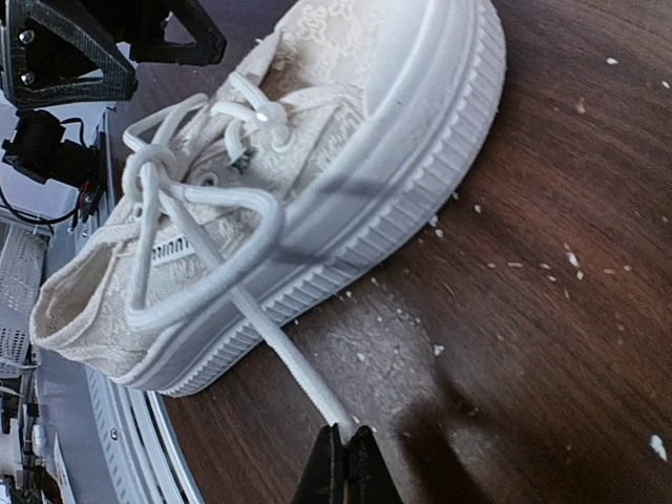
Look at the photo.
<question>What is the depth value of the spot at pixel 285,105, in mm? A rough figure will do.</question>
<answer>Maybe 102 millimeters.</answer>
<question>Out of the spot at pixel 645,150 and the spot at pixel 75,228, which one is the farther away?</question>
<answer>The spot at pixel 75,228, by depth.</answer>
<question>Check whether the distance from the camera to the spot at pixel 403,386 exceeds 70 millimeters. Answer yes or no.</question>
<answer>Yes</answer>
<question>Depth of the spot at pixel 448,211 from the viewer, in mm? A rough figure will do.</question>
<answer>Around 117 millimeters.</answer>
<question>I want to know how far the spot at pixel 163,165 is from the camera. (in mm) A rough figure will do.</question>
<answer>About 98 millimeters from the camera.</answer>
